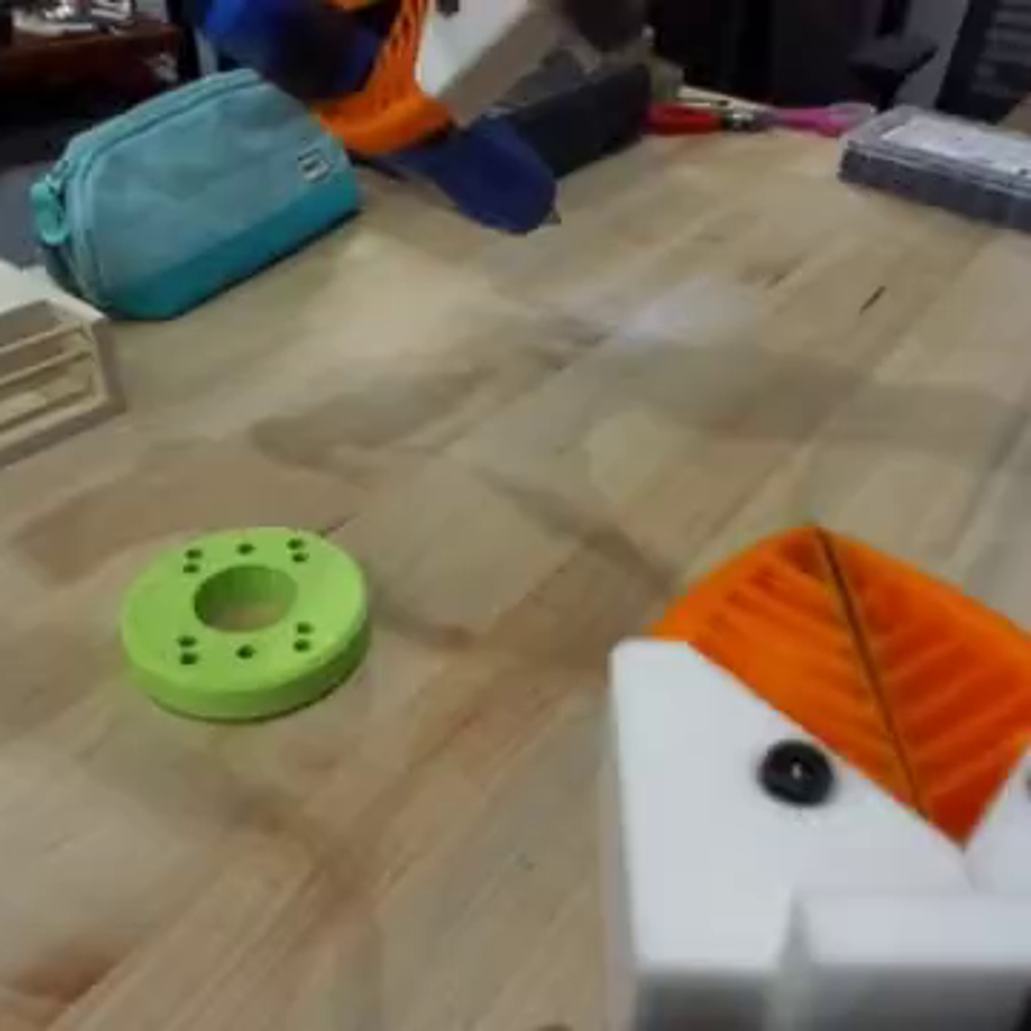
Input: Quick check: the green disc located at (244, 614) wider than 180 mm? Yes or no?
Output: no
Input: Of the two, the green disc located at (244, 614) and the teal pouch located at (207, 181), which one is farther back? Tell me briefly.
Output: The teal pouch is deeper.
